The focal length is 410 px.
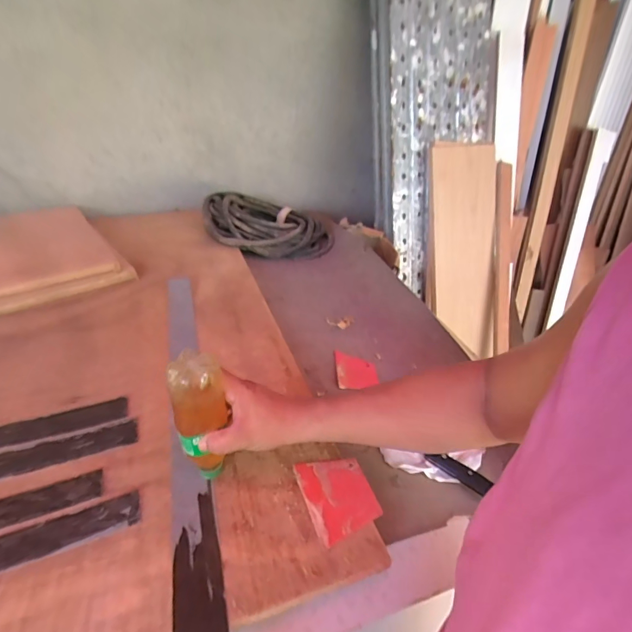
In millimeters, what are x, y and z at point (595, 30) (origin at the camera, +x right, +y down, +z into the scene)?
(940, -962, 1371)

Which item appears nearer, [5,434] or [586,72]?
[5,434]

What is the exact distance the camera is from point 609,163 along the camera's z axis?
1.55 metres

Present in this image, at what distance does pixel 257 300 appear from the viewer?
870mm

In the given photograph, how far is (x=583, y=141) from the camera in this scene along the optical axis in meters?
1.52

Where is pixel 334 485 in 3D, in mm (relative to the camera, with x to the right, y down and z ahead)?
(23, 210, 505)

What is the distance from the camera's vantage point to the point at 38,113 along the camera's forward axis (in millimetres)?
1083

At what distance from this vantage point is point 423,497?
0.56 meters

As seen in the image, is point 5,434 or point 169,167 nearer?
point 5,434

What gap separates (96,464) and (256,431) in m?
0.24

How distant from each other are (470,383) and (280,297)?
0.55 meters

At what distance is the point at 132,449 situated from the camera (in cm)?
55.2

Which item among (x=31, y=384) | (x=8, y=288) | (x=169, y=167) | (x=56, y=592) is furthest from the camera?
(x=169, y=167)

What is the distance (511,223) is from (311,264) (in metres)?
0.80

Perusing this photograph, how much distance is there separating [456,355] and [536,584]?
2.073 feet

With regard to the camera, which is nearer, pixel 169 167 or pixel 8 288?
pixel 8 288

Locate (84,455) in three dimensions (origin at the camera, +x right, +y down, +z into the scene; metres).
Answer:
(-0.308, 0.186, 0.541)

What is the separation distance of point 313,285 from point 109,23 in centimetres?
85.2

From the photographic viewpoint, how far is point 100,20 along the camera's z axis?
3.409ft

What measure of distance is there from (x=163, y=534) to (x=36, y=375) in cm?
39.4

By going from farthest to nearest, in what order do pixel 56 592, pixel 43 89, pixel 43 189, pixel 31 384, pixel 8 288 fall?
1. pixel 43 189
2. pixel 43 89
3. pixel 8 288
4. pixel 31 384
5. pixel 56 592

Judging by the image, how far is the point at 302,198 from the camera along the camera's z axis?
1.53 m

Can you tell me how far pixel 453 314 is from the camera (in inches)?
59.17
